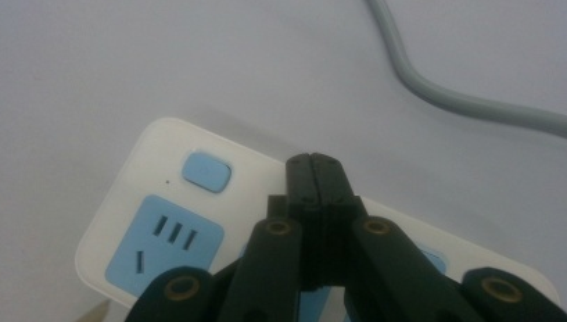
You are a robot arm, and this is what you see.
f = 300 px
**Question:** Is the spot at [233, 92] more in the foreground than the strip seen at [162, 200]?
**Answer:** No.

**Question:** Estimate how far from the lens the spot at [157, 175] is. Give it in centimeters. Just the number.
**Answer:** 11.6

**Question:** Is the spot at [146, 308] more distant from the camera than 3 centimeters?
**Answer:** Yes.

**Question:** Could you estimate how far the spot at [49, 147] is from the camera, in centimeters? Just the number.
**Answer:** 15.1

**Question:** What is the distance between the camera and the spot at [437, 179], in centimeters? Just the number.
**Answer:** 14.3

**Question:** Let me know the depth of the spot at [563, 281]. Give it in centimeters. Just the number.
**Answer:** 13.2

